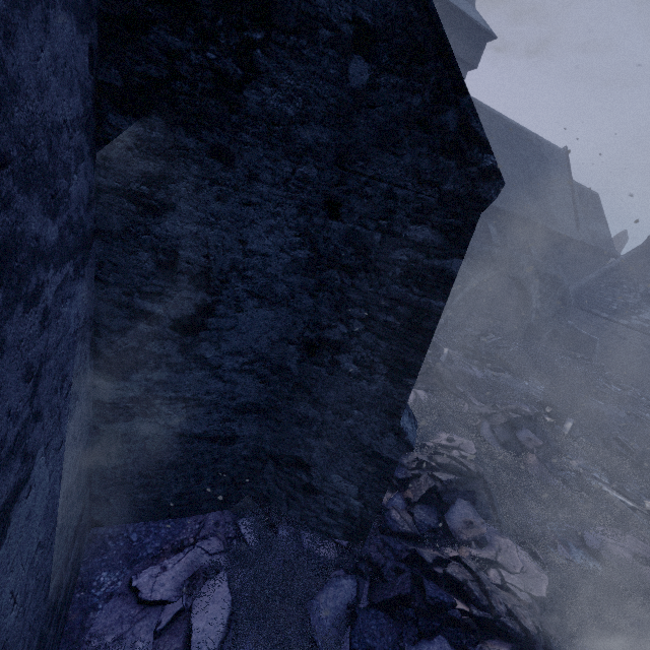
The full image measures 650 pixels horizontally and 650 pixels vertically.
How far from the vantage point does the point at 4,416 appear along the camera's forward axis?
150 centimetres

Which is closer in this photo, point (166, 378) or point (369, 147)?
point (369, 147)

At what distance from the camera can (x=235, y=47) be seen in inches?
99.3

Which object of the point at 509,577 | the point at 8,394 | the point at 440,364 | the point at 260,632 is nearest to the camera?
the point at 8,394

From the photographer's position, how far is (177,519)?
439 cm

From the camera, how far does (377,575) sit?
4055 millimetres

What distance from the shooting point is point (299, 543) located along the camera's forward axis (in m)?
4.14

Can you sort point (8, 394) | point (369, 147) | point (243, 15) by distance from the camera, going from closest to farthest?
point (8, 394) → point (243, 15) → point (369, 147)

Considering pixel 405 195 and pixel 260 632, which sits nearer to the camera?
pixel 405 195

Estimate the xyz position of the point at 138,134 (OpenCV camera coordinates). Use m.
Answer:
(-1.46, -1.50, 2.55)

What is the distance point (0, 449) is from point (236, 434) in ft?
9.11

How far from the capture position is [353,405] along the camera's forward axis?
3783 mm

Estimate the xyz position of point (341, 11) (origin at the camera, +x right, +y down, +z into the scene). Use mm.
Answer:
(137, -2557, 2652)

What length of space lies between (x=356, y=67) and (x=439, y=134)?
94 centimetres

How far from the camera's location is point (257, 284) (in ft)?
11.1

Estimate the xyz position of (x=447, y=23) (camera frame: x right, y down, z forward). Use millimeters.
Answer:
(6496, -15983, 17250)

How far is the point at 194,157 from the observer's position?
108 inches

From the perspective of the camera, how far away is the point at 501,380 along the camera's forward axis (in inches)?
504

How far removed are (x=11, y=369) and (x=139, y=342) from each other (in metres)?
1.76

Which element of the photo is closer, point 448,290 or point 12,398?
point 12,398

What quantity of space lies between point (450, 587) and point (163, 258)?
4.97 meters

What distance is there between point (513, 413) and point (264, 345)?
7.91 m

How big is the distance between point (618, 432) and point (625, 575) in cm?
742
